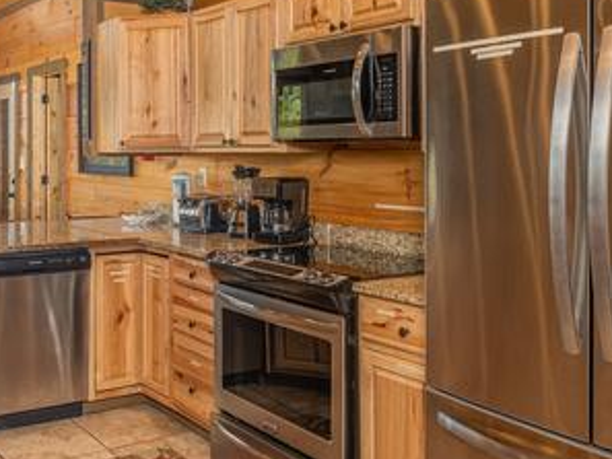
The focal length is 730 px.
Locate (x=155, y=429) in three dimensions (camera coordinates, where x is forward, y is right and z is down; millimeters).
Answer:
(3733, -783, 1004)

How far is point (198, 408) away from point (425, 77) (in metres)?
2.06

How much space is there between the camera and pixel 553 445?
2.00 metres

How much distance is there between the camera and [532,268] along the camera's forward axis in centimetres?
198

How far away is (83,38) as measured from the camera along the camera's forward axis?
4858 mm

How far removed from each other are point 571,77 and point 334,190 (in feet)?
6.45

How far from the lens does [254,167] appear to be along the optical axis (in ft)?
13.3

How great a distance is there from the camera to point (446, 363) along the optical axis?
2223mm

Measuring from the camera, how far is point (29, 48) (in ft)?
21.6

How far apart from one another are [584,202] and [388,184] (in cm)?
168

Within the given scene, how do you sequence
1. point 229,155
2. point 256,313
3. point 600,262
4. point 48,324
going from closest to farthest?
point 600,262 → point 256,313 → point 48,324 → point 229,155

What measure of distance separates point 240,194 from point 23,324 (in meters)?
1.32

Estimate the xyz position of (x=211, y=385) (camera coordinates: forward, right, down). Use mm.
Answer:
(3484, -468, 723)

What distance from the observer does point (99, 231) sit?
4026mm

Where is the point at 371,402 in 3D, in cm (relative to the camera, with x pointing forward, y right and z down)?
(269, 19, 58)

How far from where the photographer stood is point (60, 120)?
5.97 m

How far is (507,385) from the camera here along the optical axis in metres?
2.07

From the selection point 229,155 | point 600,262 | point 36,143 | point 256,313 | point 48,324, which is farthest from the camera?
point 36,143

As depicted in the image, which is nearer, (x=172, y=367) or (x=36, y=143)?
(x=172, y=367)

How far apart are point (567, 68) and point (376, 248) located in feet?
5.82

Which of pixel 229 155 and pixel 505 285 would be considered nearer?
pixel 505 285

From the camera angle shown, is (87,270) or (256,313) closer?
(256,313)

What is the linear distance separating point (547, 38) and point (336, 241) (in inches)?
76.4
